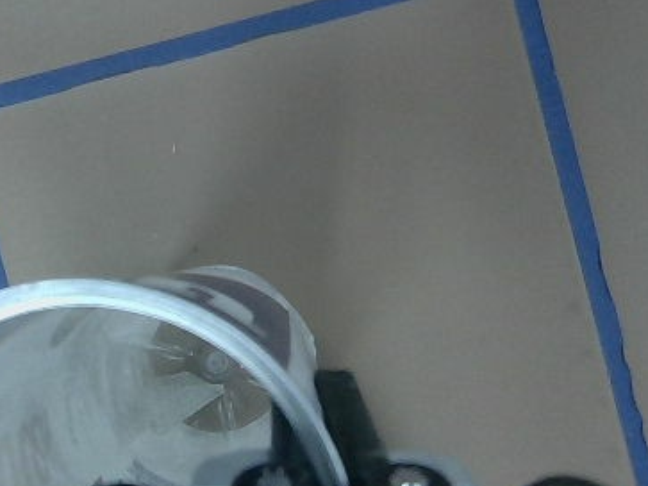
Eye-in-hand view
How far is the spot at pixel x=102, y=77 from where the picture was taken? It's 0.339 metres away.
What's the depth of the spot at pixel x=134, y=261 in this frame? Maybe 0.341 metres.
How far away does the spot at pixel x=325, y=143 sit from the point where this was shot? About 0.347 metres from the camera.
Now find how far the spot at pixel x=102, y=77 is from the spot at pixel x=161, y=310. Straight line: 0.200 metres.
